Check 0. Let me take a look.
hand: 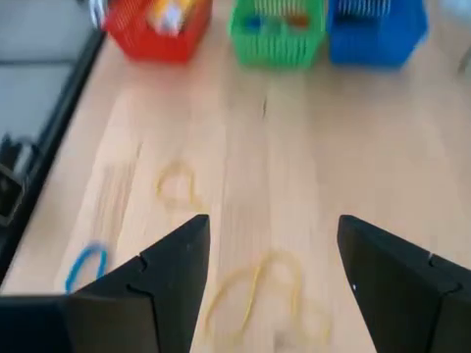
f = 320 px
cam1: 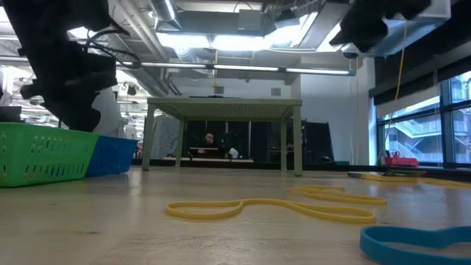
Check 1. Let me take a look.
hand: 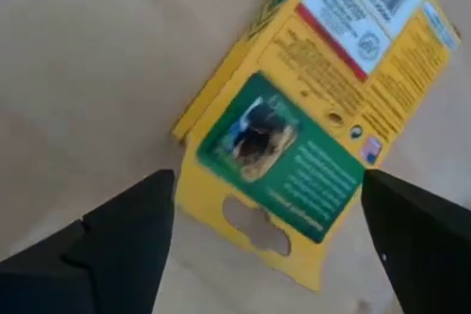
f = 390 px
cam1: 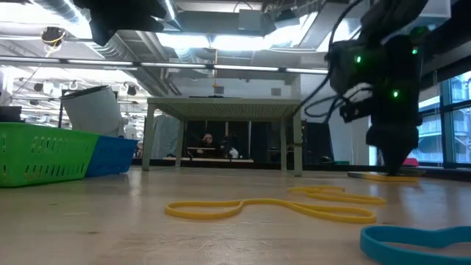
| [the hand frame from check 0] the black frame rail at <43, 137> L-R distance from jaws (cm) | 25 to the left |
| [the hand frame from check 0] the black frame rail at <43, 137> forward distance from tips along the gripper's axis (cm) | 26 |
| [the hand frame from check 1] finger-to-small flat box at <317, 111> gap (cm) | 3 |
